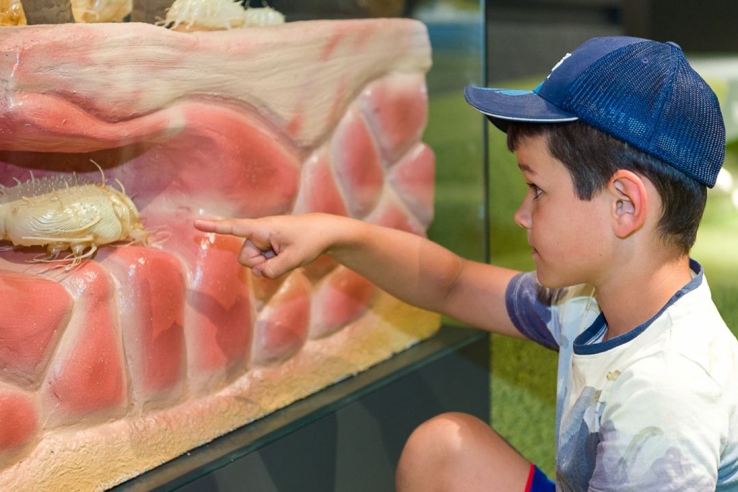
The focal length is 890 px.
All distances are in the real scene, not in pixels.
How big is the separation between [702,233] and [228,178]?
82 centimetres

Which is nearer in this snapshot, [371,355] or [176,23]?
[176,23]

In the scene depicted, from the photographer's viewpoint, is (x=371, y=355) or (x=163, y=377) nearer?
(x=163, y=377)

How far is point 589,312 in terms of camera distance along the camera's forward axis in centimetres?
101

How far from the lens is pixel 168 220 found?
109cm

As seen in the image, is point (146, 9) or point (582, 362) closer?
point (582, 362)

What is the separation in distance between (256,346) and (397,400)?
262 millimetres

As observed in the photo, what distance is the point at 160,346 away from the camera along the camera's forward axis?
1.02 meters

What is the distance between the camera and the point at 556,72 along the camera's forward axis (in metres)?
0.86

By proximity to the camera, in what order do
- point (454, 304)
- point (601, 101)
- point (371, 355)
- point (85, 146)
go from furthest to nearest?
point (371, 355)
point (454, 304)
point (85, 146)
point (601, 101)

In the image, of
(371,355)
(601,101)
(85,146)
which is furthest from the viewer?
(371,355)

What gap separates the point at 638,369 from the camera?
798mm

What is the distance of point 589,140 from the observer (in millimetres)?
831

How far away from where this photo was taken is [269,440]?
1094mm

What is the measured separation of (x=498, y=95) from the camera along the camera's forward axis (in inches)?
35.0

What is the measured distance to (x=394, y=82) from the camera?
4.53 feet

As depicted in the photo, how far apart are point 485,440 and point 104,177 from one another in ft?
1.75

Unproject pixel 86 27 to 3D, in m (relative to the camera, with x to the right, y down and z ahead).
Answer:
(-0.30, -0.23, 0.93)

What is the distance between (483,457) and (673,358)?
0.28 meters

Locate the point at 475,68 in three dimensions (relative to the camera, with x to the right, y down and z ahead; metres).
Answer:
(0.19, -0.31, 1.56)

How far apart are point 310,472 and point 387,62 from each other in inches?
24.4

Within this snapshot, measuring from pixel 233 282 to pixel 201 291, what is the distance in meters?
0.05

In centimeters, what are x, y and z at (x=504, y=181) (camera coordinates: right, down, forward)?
(25, -12, 163)
